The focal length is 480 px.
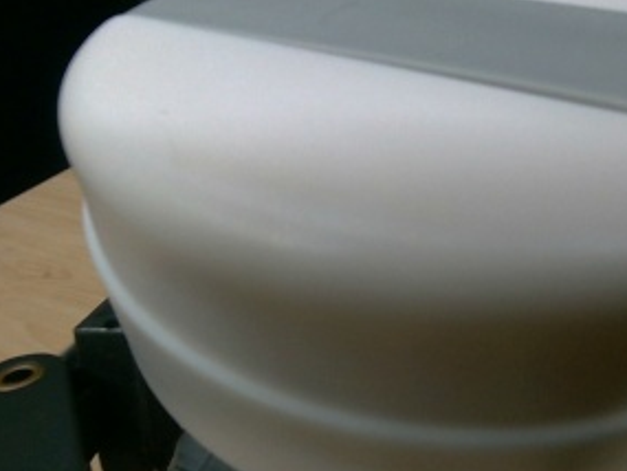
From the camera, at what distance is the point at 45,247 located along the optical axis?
0.431 meters

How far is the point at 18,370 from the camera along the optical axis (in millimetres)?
71

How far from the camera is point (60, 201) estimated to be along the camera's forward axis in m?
0.497

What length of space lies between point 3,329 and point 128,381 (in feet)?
1.106

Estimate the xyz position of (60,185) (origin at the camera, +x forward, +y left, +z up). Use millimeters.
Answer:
(524, 267, 52)

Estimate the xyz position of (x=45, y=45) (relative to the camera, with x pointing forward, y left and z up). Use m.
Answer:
(0.955, 0.513, 0.365)

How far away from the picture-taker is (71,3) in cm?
95.3

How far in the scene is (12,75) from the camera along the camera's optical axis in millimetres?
942

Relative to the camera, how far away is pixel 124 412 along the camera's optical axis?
0.077 metres

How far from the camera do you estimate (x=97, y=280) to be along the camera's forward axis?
1.275 ft

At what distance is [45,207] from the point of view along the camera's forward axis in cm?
48.8

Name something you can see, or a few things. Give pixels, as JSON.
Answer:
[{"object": "container", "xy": [432, 254]}]
